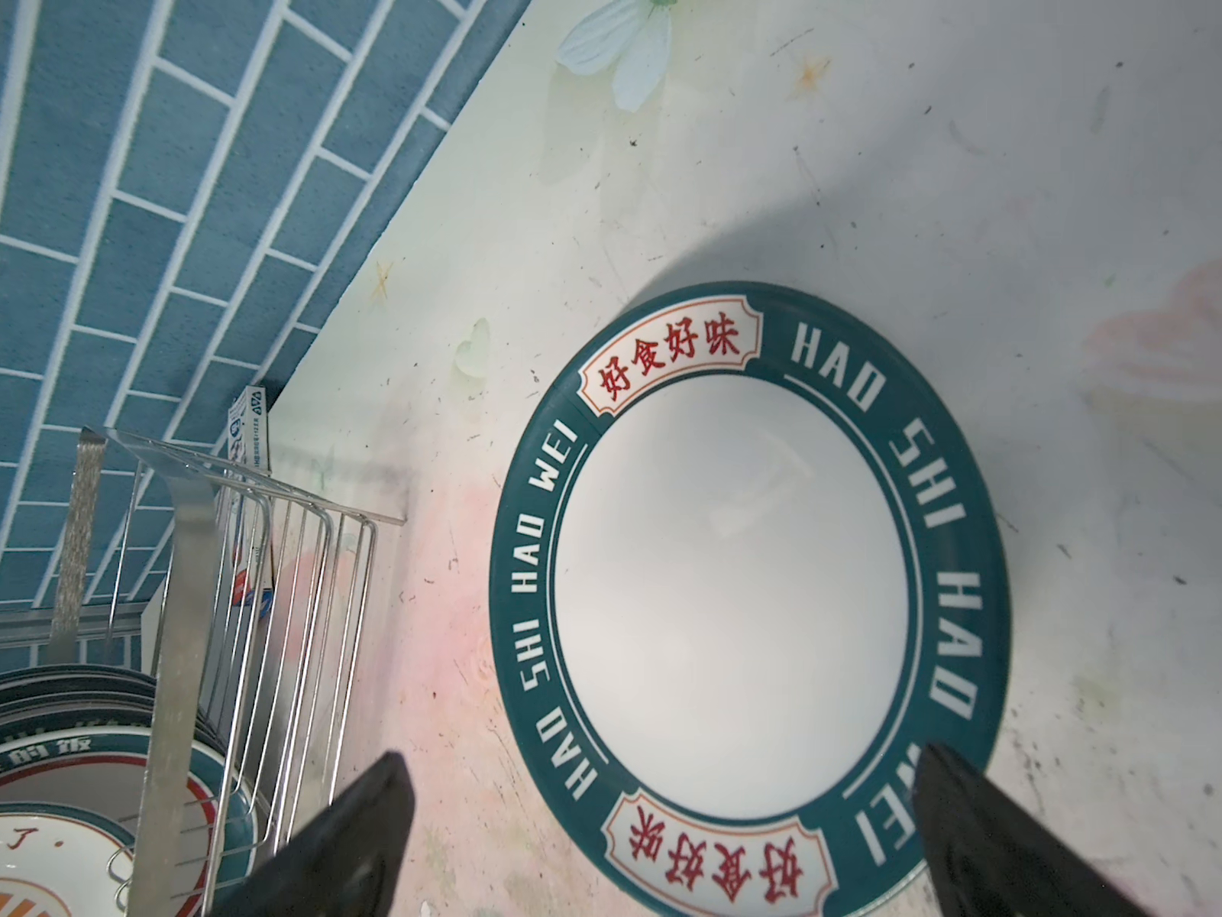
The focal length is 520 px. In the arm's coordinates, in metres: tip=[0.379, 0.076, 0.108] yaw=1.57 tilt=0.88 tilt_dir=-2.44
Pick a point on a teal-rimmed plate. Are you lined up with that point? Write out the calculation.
Teal-rimmed plate: at (942, 514)
Spot straight below the gripper: (791, 704)
Offset right in the picture: about 0.042 m
Offset up in the picture: about 0.047 m
Picture right, in the arm's axes = (cos(yaw), sin(yaw)) = (cos(1.57), sin(1.57)) = (0.001, 1.000)
Picture up, in the arm's axes = (-sin(yaw), cos(yaw)) = (-1.000, 0.001)
Move = offset right * picture right + offset up * picture up = 0.042 * (0.001, 1.000) + 0.047 * (-1.000, 0.001) = (-0.047, 0.042) m
Goal = tip + move = (0.379, 0.076) + (-0.047, 0.042) = (0.332, 0.118) m
Length of the move = sqrt((-0.047)^2 + 0.042^2) = 0.063 m
Lined up (within 0.02 m)? 0.063 >= 0.02, so no
